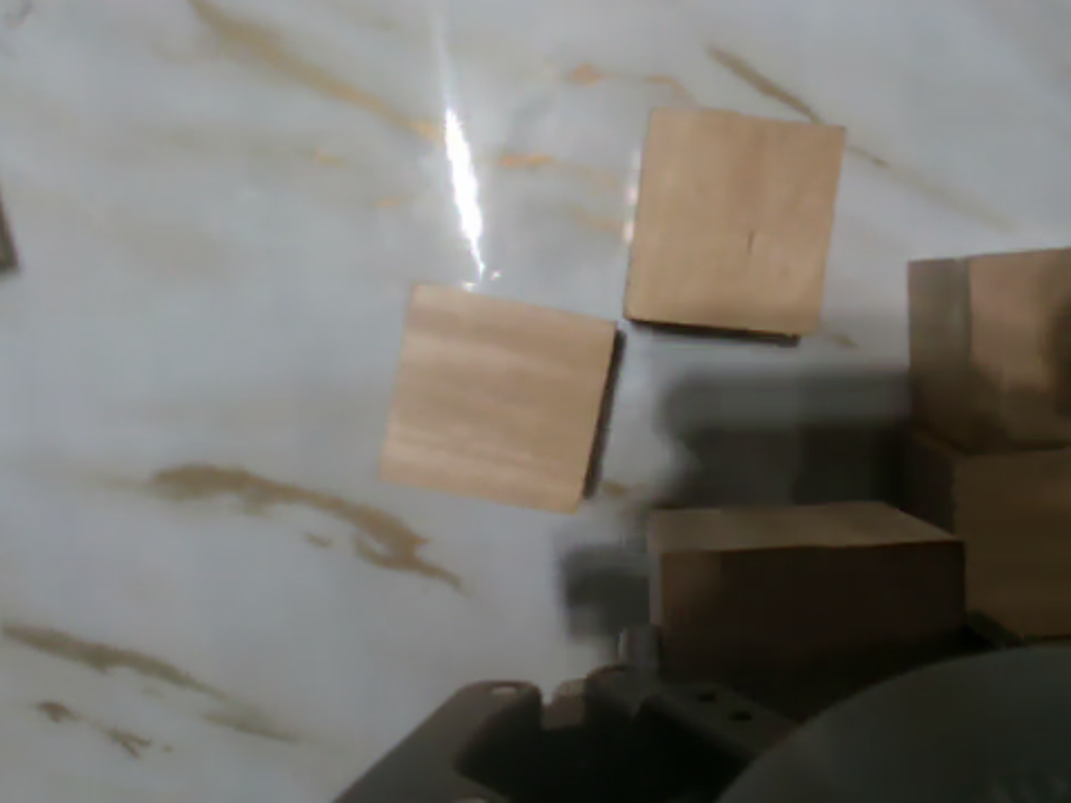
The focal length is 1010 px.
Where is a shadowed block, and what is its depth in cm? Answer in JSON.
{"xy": [1038, 322], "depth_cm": 29.6}
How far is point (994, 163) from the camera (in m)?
0.35
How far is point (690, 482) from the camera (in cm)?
35.9
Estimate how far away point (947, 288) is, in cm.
31.6
